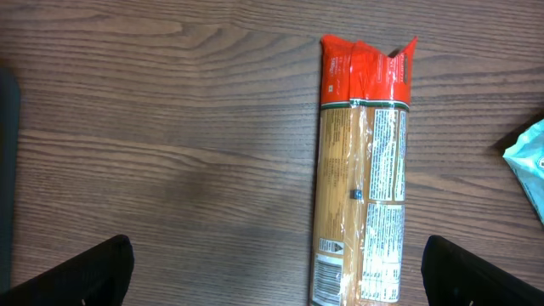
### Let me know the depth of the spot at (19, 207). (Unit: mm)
274

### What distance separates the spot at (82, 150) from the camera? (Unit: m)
0.273

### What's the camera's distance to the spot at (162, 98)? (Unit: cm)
27.3

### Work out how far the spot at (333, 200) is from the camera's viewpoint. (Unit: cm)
23.6

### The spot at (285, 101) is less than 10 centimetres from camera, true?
no

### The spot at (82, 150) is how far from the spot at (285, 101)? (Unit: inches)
8.2

